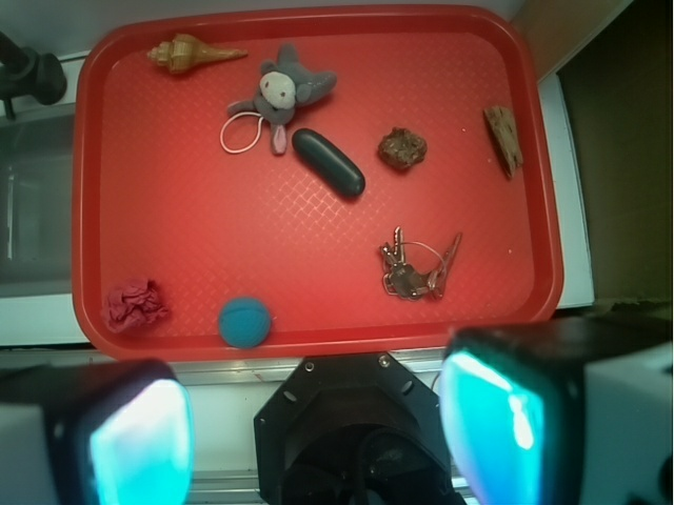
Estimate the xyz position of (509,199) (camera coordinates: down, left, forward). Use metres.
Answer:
(-0.054, -0.177, 0.318)

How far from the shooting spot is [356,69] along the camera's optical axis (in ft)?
1.07

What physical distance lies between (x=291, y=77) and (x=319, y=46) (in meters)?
0.06

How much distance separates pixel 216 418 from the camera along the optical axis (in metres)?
0.31

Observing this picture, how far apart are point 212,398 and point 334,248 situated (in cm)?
17.4

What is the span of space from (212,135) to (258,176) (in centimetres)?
6.0

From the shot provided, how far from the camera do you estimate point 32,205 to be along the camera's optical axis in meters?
0.33

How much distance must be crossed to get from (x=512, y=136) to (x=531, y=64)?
7.4 cm

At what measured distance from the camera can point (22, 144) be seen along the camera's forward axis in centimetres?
33.2

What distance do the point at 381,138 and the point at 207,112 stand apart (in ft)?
0.54

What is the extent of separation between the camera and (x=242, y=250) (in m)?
0.31

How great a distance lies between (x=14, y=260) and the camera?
32.4 centimetres

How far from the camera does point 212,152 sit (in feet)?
1.05

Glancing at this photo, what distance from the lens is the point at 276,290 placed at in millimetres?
310

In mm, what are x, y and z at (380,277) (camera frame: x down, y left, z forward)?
(18, -54, 311)

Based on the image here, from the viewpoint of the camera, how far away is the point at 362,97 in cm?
32.5

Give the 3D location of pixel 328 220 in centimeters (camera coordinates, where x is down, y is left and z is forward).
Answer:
(-3.4, -0.7, 31.6)

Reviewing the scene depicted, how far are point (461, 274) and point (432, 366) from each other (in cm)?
8.7
